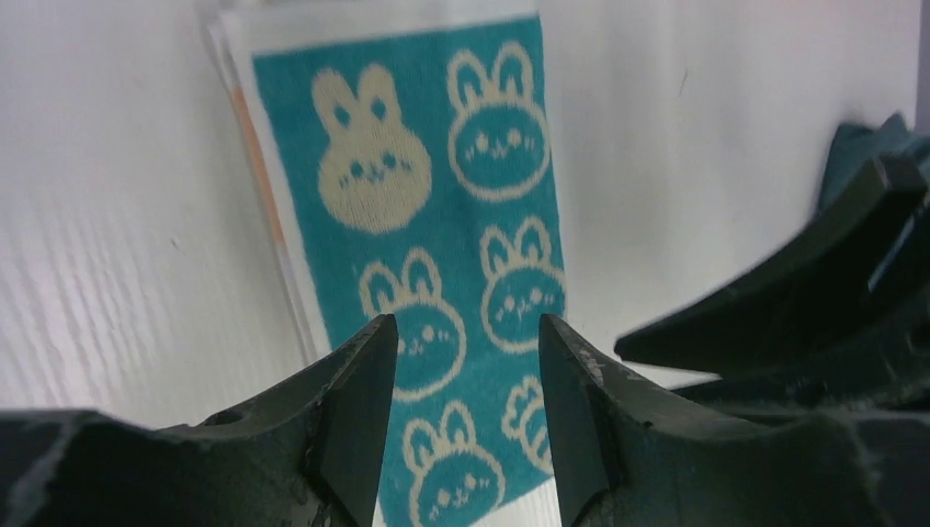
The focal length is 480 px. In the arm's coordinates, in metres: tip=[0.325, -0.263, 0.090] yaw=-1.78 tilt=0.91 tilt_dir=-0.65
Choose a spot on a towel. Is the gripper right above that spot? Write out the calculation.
Towel: pixel (439, 187)
Spot straight below the gripper: (391, 295)
Error right in the image ≈ 0.022 m
Error up in the image ≈ 0.049 m
Image right, in the arm's axes = (cos(yaw), sin(yaw)) = (cos(-1.78), sin(-1.78)) = (-0.208, -0.978)
Image up, in the arm's axes = (-sin(yaw), cos(yaw)) = (0.978, -0.208)
Move = error right × image right + error up × image up = 0.022 × (-0.208, -0.978) + 0.049 × (0.978, -0.208) = (0.043, -0.032) m
New position = tip + move = (0.325, -0.263) + (0.043, -0.032) = (0.368, -0.295) m
Distance to move = √(0.043² + (-0.032)²) = 0.054 m
Lined up (within 0.02 m)? 0.054 ≥ 0.02, so no
